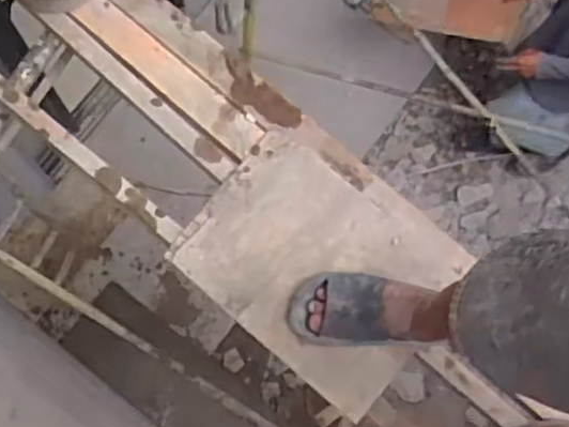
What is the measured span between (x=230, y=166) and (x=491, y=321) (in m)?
0.693

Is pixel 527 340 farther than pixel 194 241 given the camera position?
No

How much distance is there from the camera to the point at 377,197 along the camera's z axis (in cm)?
135.8

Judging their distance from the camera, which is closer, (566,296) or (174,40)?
(566,296)

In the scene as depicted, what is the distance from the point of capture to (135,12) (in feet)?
4.600

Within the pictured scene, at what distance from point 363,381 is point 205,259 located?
338 millimetres

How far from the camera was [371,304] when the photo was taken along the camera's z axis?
1.252 metres

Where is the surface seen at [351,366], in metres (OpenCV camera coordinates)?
(0.113, 0.260, 1.267)

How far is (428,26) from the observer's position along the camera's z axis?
266.4 centimetres

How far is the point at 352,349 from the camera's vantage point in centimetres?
126.9

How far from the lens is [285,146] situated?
53.34 inches

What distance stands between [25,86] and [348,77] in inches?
67.73

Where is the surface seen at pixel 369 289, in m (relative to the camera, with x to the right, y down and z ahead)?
(0.141, 0.127, 1.254)

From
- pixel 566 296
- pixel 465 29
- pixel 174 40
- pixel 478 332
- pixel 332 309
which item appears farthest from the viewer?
pixel 465 29

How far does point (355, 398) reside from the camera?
49.41 inches

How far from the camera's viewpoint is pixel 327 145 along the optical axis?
4.525 ft

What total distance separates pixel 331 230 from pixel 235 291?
202 mm

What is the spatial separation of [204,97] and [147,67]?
0.124 metres

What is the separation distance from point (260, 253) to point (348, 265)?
6.12 inches

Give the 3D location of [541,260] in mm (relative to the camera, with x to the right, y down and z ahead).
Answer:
(253, 46, 750)

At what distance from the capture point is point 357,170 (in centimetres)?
137.2

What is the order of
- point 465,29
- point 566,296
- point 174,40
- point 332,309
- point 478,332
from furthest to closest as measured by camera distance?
point 465,29
point 174,40
point 332,309
point 478,332
point 566,296
